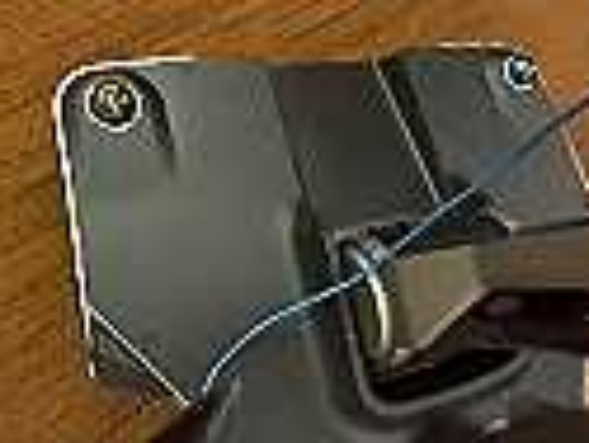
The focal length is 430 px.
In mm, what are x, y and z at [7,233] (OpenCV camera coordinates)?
(-424, 17, 637)

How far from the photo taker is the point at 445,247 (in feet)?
1.16

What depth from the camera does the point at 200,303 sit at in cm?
40.0

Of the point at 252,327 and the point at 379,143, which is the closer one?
the point at 252,327

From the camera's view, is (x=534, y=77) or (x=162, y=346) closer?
(x=162, y=346)

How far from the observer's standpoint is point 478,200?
51.9 centimetres

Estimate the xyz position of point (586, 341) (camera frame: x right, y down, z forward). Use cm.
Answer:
(16.9, 7.0, 24.4)

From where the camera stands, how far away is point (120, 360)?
0.38 m

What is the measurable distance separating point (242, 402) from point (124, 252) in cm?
17.4

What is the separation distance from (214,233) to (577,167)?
514mm

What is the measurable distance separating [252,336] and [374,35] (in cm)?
48.6

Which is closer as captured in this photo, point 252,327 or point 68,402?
point 252,327

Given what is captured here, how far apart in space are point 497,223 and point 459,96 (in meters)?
0.25

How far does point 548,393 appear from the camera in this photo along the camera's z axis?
20.18 inches

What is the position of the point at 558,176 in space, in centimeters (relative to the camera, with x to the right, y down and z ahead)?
(36.8, -6.3, 59.0)

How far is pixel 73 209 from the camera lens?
400mm

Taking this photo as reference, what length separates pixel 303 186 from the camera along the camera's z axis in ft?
1.58

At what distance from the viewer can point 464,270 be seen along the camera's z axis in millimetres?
302

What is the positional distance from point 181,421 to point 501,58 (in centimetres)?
65.9

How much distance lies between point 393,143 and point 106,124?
33.8cm

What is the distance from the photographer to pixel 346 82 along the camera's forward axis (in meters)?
0.56
